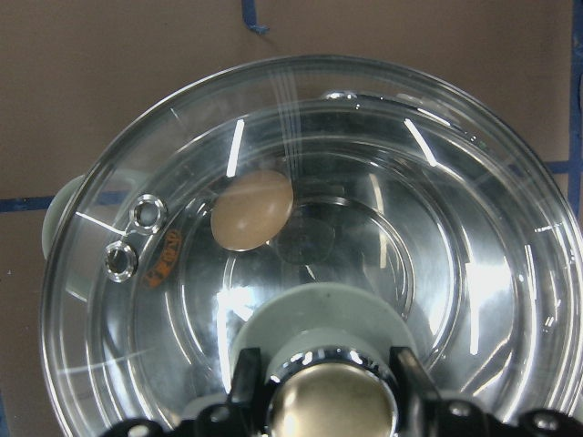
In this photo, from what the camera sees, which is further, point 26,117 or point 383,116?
point 26,117

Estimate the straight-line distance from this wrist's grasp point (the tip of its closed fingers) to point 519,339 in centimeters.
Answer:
11.8

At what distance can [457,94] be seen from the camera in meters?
0.19

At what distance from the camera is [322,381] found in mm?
128

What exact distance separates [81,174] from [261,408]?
255 millimetres

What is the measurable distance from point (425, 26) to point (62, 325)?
0.973ft

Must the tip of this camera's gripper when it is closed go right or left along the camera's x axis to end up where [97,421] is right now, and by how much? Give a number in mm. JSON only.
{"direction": "left", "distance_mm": 104}

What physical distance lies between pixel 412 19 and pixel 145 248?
24.2 cm

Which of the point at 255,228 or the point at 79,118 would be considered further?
the point at 79,118

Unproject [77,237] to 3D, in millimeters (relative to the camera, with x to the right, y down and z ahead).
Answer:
(-103, 10, 197)

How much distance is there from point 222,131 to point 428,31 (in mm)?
188

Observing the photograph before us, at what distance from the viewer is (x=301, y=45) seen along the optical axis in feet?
1.00

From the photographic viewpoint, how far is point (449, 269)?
0.27 m

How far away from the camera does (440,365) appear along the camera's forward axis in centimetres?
27.8

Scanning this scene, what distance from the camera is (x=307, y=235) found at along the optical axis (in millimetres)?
282

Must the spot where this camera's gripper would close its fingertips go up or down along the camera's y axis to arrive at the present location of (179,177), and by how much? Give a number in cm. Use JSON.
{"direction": "up", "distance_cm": 7.9}

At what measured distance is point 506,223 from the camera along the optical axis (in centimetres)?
21.0

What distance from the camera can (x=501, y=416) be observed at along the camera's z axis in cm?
21.4

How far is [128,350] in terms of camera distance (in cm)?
21.7

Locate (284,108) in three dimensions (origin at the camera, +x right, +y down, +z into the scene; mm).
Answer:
(-6, -53, 208)

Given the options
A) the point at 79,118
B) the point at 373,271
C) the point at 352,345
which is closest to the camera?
the point at 352,345

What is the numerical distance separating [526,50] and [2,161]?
1.314 feet

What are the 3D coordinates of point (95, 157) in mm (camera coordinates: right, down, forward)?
(-152, -44, 318)

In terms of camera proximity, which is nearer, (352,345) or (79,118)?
(352,345)

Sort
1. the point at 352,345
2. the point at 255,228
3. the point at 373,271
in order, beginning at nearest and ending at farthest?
the point at 352,345 → the point at 255,228 → the point at 373,271

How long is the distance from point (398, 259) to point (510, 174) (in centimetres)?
10.7

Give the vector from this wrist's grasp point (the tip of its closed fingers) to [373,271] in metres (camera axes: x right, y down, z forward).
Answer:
(0.043, -0.021, 0.133)
